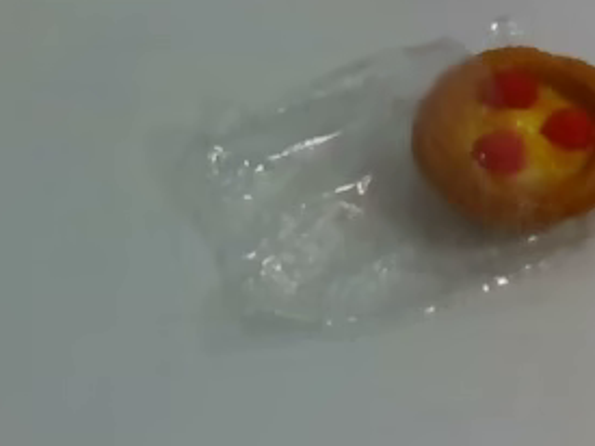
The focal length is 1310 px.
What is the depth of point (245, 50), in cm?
51.5
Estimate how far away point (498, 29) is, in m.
0.515
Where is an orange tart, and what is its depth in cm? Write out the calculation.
Position in the image: (524, 133)
Edge pixels: (504, 227), (547, 54)
Apparent span = √((547 − 504)² + (227 − 54)²) = 178 px
Physical span ≈ 6.4 cm
Distance from the camera = focal length × physical span / apparent span = 1310 × 6.4 / 178 = 47.1 cm
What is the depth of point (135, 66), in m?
0.513
